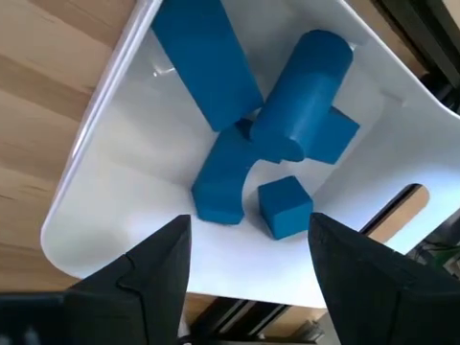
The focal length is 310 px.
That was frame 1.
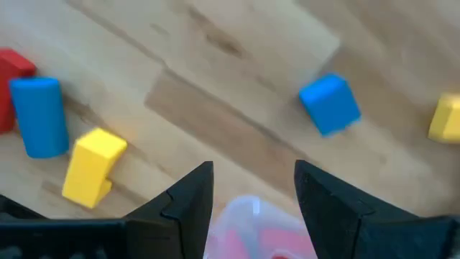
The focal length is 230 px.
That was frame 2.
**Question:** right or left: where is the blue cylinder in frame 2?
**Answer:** left

